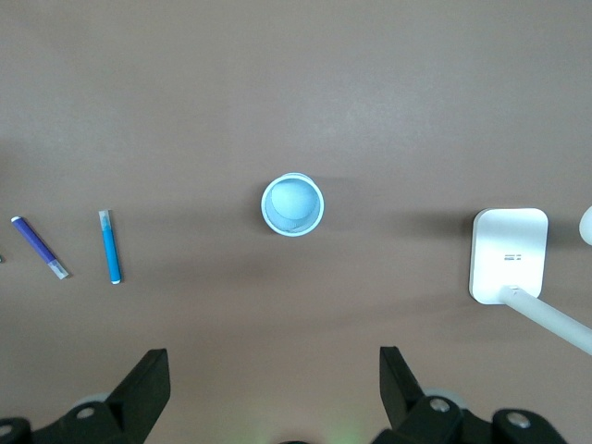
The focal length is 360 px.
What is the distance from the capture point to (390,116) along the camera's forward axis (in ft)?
1.900

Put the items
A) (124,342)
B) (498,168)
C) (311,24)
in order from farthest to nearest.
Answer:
(124,342) → (498,168) → (311,24)

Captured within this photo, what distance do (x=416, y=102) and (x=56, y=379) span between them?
0.832 metres

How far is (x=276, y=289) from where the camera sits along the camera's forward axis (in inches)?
25.20

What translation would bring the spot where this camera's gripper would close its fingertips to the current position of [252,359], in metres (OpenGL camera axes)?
(-0.076, -0.194, -0.503)

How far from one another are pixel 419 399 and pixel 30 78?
2.388ft

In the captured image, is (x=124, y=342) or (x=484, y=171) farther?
(x=124, y=342)

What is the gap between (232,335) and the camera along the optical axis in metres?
0.659

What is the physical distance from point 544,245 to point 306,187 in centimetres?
41.3

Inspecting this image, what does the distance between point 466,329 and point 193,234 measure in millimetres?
519

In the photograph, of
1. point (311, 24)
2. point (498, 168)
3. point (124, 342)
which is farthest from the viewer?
point (124, 342)

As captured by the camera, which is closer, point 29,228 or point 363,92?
point 363,92

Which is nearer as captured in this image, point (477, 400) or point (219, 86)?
point (219, 86)

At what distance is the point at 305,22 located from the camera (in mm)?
555

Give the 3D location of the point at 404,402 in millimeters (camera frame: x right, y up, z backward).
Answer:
(34, -57, -113)

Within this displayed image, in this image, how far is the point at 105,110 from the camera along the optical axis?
58.6 centimetres

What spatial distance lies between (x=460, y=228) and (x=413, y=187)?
110 mm

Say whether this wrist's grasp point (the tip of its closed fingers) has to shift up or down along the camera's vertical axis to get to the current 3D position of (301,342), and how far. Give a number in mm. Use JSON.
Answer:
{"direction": "down", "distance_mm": 160}

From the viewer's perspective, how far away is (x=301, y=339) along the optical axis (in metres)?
0.657

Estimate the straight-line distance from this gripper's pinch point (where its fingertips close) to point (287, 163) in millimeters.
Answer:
462

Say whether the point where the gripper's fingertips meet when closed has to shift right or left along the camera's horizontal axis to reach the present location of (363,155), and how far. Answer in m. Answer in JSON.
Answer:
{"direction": "right", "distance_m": 0.119}

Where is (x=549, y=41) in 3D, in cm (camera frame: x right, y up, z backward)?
(39.2, 28.4, -55.3)

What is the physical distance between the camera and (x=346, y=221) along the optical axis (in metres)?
0.614

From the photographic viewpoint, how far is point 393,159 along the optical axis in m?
0.592

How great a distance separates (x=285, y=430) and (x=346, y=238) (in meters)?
0.402

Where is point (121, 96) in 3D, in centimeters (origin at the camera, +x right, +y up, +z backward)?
(-28.9, 20.8, -58.2)

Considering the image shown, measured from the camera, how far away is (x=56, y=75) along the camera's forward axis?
0.577 metres
